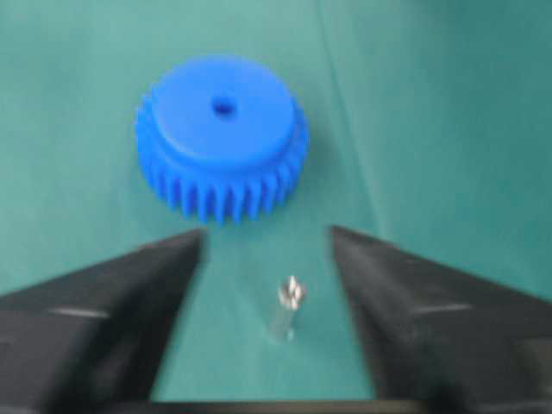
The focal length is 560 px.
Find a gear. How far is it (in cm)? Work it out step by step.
Pixel: (221, 131)
Edges: (140, 157), (305, 121)
Size in the image = √((305 - 140)² + (157 - 121)²) = 169 px
True size ≈ 8.6 cm
Distance from the camera = focal length × true size / size in the image = 560 × 8.6 / 169 = 28.5 cm
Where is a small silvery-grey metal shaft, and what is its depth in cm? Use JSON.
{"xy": [285, 319], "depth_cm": 24.2}
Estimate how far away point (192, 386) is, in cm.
24.4
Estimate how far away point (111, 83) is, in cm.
32.9
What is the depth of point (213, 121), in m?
0.268
